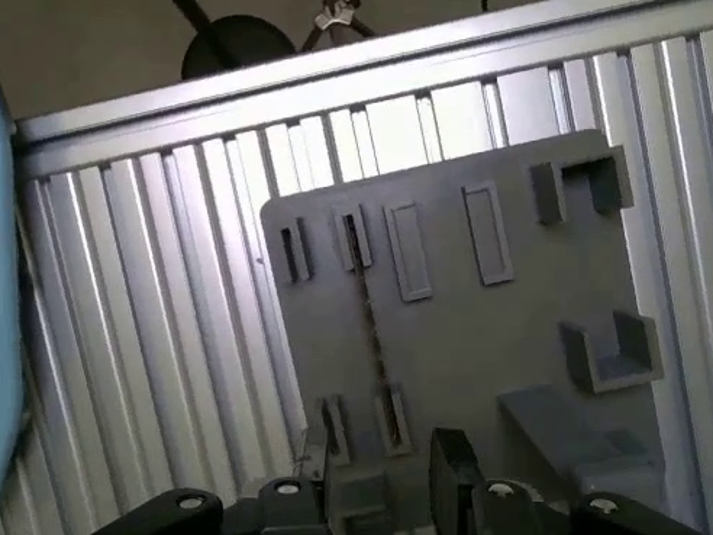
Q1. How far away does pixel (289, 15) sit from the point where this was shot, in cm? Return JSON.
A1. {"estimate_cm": 110.5}

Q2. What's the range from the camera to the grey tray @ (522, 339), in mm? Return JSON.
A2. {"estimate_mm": 344}

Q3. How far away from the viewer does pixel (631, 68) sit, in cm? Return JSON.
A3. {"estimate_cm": 34.1}

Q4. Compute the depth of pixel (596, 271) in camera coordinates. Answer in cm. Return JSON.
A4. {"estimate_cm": 34.1}

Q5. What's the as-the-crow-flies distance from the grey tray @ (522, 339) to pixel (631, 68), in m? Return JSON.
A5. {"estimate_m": 0.171}

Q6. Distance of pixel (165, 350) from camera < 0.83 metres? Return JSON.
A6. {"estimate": true}

